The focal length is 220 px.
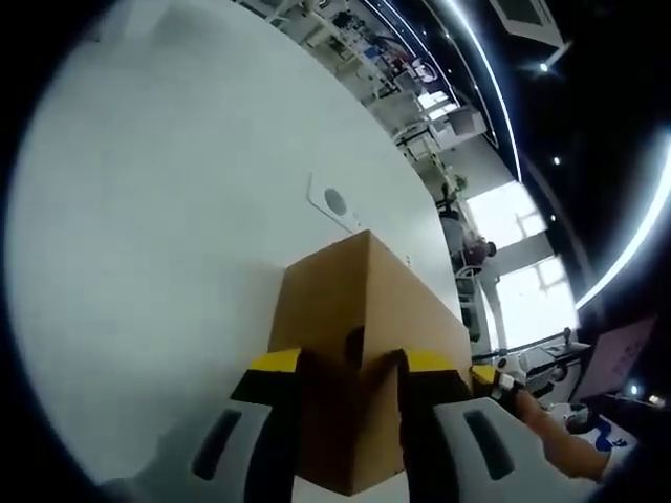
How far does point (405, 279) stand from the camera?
0.165 meters

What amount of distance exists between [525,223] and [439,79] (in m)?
4.146

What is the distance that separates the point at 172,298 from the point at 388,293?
147mm

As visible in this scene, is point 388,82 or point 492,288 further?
point 492,288

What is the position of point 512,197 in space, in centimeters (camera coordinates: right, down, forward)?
(437.1, -155.9, 456.0)

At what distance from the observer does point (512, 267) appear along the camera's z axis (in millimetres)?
4157

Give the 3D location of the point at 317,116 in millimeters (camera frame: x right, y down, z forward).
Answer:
(-58, -269, 365)

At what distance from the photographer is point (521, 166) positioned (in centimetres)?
407.2

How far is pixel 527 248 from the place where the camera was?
401.4cm

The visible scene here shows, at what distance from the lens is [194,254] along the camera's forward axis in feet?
0.453

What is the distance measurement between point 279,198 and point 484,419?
24.5 centimetres

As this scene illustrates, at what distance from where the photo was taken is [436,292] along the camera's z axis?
1.821ft

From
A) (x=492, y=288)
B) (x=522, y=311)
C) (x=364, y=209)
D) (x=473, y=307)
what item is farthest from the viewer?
(x=492, y=288)

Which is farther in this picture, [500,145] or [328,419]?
[500,145]

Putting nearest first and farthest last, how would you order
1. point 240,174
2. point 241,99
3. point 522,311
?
point 240,174
point 241,99
point 522,311

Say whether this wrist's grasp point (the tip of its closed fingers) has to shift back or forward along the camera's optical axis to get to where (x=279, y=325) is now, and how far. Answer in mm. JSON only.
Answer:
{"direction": "forward", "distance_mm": 34}

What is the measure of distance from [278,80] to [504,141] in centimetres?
632.3

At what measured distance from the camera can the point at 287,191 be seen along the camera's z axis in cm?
24.1

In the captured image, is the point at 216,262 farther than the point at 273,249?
No

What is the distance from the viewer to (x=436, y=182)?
3.797m

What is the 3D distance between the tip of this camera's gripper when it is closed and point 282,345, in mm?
48

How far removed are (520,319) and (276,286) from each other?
5.330m

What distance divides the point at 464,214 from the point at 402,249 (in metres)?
4.665

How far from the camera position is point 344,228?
30.6cm

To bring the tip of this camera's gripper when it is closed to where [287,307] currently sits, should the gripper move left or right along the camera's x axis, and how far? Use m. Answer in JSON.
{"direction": "left", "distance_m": 0.043}

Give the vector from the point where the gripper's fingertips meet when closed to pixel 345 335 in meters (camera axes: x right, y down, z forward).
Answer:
(0.002, -0.008, -0.012)

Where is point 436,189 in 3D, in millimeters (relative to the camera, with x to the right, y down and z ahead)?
(1658, -1246, 3766)
